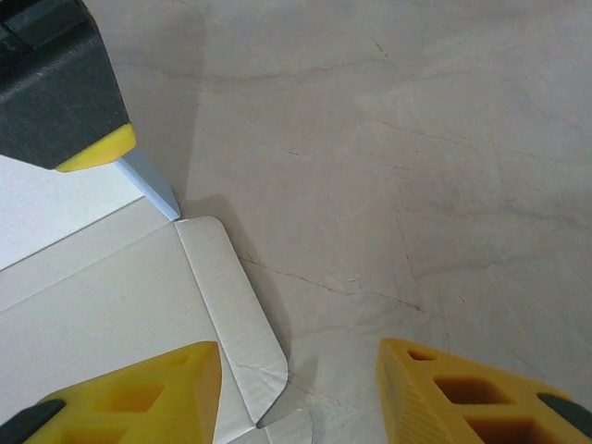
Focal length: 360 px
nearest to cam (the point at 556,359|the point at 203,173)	point at 556,359
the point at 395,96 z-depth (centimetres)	25.5
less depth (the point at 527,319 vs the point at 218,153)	point at 527,319
